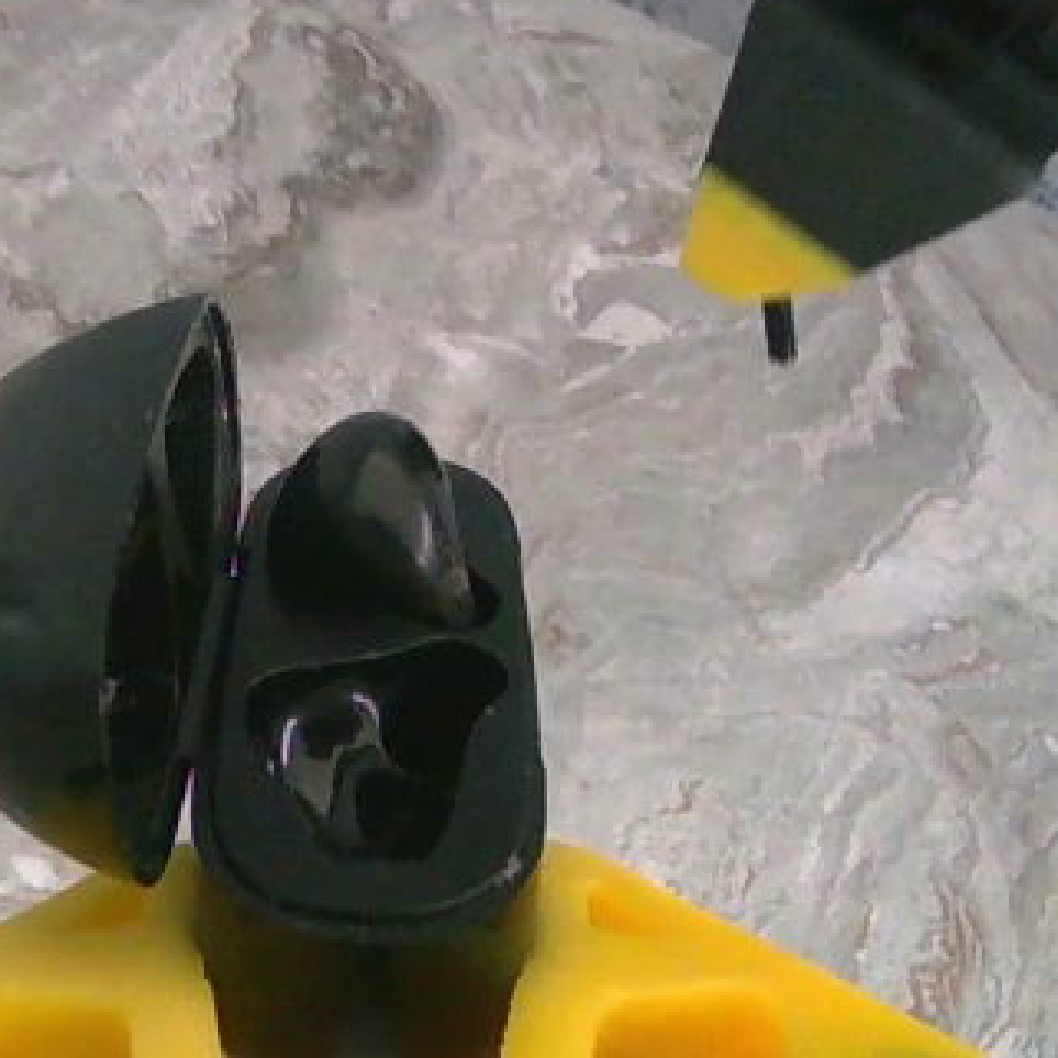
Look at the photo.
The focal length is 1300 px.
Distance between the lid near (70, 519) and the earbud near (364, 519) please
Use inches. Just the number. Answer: 0.9
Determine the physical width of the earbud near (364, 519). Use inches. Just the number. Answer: 0.5
